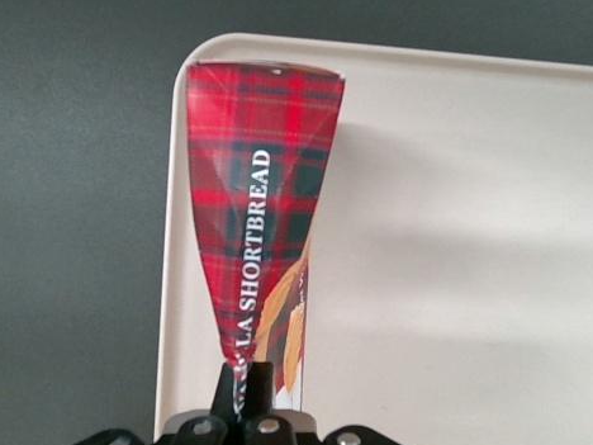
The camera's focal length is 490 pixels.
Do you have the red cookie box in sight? Yep
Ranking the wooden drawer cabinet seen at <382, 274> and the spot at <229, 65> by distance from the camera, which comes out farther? I can't spot any wooden drawer cabinet.
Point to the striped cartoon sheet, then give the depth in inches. There isn't a striped cartoon sheet in this view.
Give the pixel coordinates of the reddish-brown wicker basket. I can't see the reddish-brown wicker basket here.
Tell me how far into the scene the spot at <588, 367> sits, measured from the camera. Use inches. Estimated at 11.6 inches.
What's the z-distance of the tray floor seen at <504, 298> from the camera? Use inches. Around 11.3 inches.
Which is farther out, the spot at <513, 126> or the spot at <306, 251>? The spot at <513, 126> sits farther back.
